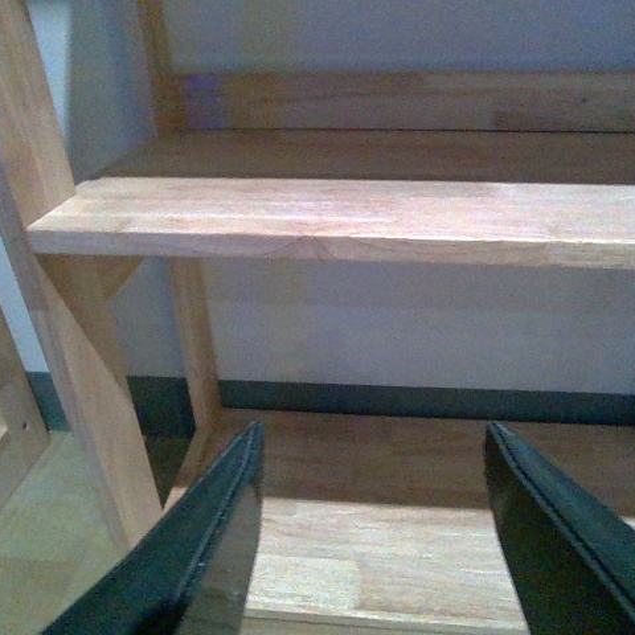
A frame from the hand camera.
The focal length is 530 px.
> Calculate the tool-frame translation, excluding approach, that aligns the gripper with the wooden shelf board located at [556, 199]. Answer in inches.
You'd move 5.6 in right and 1.3 in down.
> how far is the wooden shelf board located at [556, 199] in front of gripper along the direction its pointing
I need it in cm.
About 26.7 cm.
